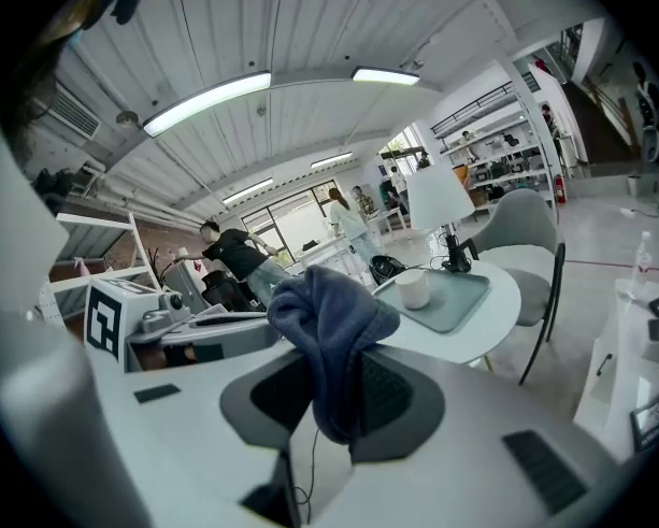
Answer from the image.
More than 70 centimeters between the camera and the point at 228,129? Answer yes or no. Yes
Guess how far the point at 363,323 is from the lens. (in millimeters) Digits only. 93
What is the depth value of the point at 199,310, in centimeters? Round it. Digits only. 175
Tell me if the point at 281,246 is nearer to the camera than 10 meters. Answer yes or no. Yes
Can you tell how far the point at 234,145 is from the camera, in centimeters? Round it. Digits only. 200
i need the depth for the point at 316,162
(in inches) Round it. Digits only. 130
